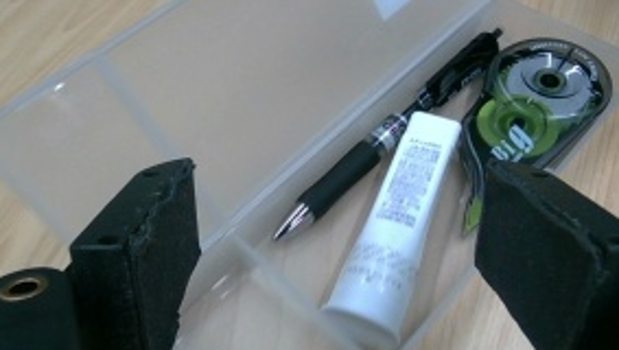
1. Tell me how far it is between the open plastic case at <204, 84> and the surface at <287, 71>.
That's roughly 3.3 cm.
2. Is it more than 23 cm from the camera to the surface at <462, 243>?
No
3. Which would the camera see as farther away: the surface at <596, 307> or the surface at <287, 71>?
The surface at <287, 71> is more distant.
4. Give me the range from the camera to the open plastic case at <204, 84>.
About 16.1 cm from the camera.
